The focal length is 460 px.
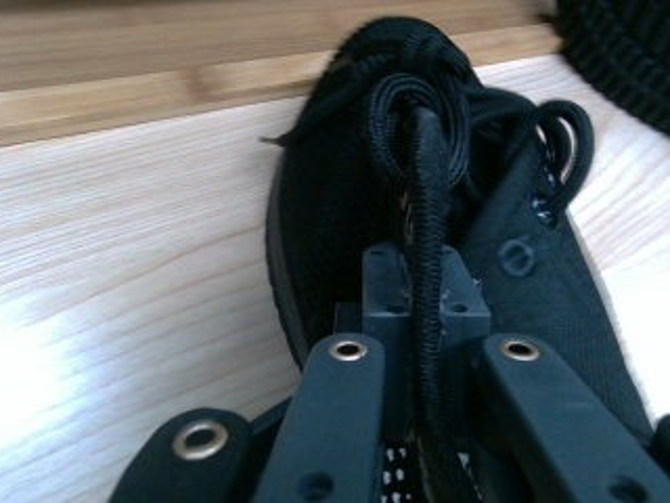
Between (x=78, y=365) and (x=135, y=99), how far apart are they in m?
0.12

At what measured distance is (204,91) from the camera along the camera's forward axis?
22.2 cm

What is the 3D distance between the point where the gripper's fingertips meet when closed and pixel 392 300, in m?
0.03

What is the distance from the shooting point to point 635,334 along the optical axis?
0.664ft

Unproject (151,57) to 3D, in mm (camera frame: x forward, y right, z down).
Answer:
(229, -90, -96)

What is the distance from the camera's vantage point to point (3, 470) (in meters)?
0.14

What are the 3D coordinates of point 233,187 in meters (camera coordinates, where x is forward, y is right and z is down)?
(0.206, -0.045, -0.028)

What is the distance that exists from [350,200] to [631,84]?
25.3cm

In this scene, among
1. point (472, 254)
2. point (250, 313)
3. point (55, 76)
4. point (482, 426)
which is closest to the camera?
point (482, 426)

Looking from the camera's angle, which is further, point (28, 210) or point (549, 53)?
point (549, 53)

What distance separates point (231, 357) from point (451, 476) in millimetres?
110

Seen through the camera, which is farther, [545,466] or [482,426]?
[482,426]

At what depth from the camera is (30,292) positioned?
0.17m

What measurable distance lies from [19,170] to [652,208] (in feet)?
1.02

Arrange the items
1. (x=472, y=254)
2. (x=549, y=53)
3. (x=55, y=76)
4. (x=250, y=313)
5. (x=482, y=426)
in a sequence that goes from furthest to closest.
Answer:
(x=549, y=53)
(x=55, y=76)
(x=250, y=313)
(x=472, y=254)
(x=482, y=426)

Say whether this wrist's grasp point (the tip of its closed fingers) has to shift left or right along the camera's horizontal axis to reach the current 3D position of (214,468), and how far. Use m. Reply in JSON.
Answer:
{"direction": "left", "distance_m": 0.031}

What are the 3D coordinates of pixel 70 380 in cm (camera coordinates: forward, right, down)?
(15.5, -8.7, 4.3)

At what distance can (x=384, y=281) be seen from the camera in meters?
0.09

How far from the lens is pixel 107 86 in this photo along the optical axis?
0.21 m

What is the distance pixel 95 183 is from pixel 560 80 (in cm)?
28.2

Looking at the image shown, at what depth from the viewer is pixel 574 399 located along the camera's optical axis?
6.0 centimetres

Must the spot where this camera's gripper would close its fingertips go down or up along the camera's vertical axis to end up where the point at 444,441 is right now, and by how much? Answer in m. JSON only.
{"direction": "down", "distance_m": 0.024}

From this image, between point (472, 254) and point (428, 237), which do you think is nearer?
point (428, 237)

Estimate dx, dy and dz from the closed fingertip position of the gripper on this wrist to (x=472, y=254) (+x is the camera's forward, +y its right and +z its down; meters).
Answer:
(0.007, 0.020, -0.007)

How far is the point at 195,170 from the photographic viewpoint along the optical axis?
0.21m

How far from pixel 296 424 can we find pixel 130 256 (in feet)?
0.48

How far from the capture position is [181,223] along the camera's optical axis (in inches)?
7.57
